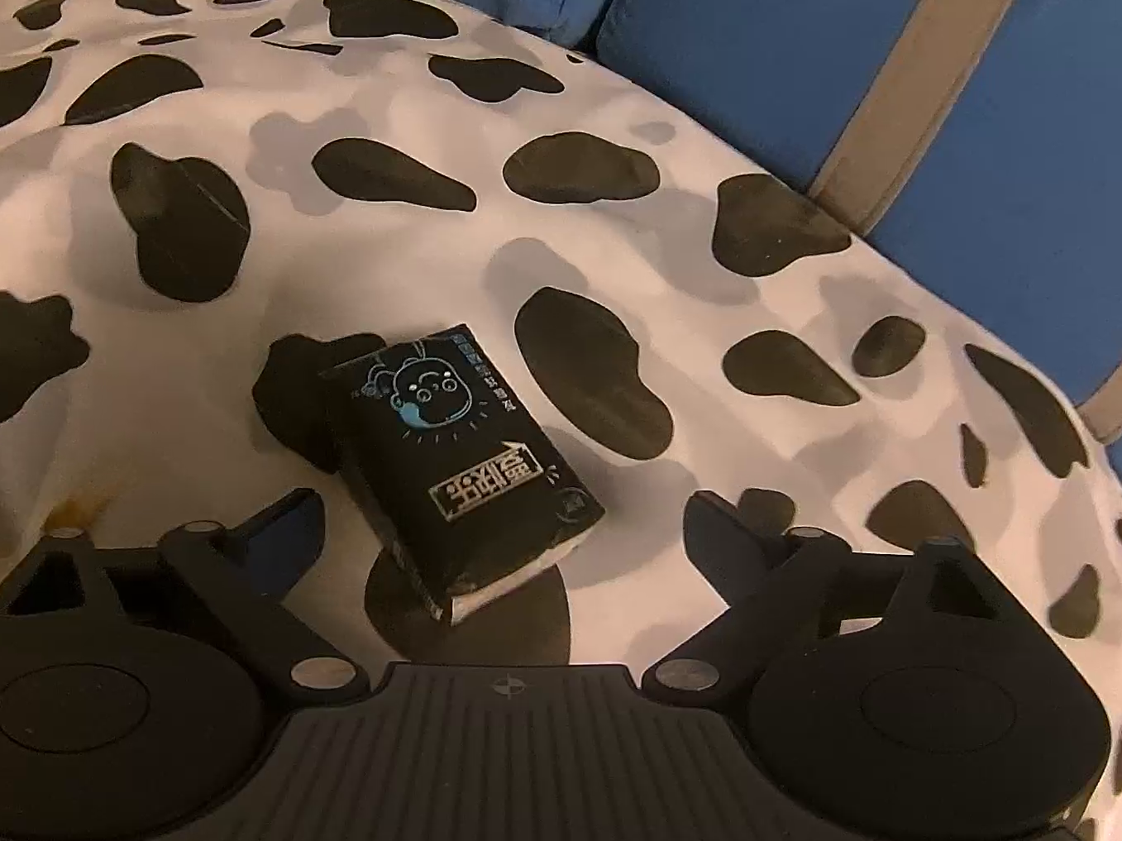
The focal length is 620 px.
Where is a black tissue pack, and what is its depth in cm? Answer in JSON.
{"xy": [463, 465], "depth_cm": 15.1}
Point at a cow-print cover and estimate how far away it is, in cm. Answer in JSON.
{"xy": [103, 237], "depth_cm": 19.4}
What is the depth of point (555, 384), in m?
0.209
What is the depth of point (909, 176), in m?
0.273
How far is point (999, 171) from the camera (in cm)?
24.1
